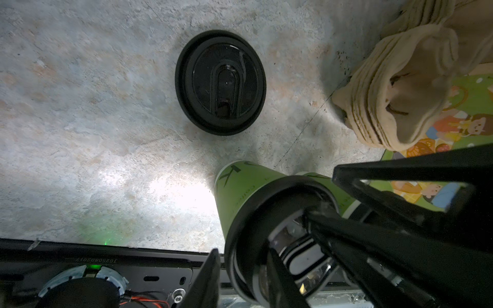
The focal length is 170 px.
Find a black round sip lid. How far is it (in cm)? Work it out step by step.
Pixel: (219, 74)
Edges: (175, 82), (265, 82)
Span in the image = 265 - 175 = 90 px
Physical span ~ 8.3 cm
Depth = focal length * physical span / span in the image = 170 * 8.3 / 90 = 15.7 cm
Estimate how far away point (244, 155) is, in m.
0.211
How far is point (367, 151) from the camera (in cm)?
28.9
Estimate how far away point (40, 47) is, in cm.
13.0
